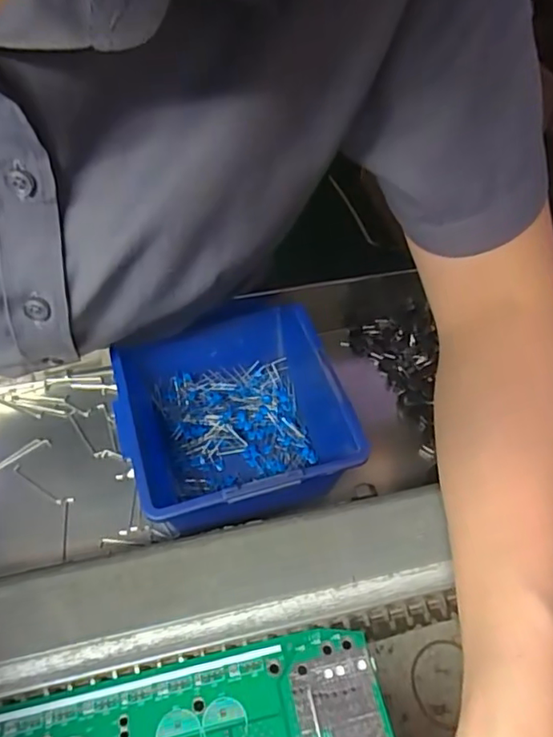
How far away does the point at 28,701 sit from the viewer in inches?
9.45

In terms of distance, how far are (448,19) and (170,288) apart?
15.9 cm

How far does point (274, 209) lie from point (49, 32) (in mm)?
112

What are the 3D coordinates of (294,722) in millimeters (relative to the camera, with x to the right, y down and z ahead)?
(8, 148, 238)

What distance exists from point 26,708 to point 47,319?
0.540 ft

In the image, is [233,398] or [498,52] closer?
[498,52]

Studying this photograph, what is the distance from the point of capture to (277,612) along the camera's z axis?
25.5 centimetres

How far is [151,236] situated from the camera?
9.42 inches

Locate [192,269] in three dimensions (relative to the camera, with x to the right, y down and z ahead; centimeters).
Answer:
(-3.8, -4.5, 26.1)

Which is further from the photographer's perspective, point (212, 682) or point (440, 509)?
point (440, 509)

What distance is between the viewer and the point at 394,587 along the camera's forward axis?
26.5 centimetres

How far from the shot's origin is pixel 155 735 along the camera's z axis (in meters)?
0.23

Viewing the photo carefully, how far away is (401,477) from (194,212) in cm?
22.7

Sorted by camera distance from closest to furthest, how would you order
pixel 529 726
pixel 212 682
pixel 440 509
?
pixel 529 726 → pixel 212 682 → pixel 440 509

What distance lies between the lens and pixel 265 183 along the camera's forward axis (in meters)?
0.24

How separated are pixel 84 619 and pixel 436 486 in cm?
17.3

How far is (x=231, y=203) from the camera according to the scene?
0.24 metres

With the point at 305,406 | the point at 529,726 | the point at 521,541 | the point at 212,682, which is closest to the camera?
the point at 529,726

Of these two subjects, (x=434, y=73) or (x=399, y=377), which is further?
(x=399, y=377)

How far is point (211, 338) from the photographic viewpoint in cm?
37.2

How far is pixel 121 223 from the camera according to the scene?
0.772 feet

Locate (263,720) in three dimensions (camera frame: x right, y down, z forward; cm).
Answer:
(-0.6, 14.7, 23.8)

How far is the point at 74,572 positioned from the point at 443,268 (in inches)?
9.26
